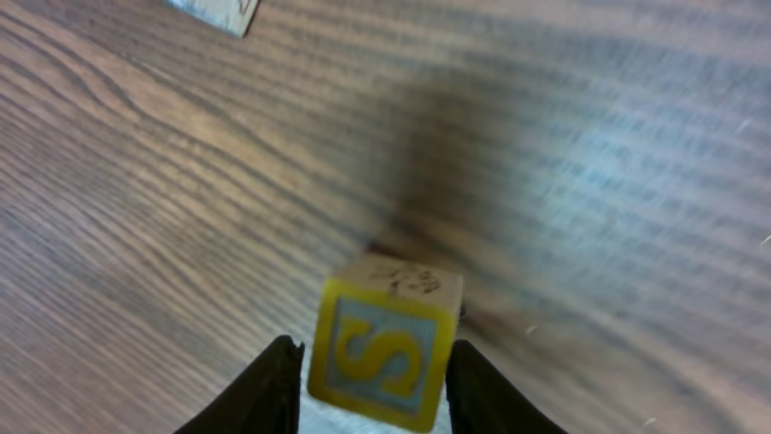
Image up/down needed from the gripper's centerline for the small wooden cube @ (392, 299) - up
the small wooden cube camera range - 8.3 cm
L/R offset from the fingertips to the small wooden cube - right 0.2 cm
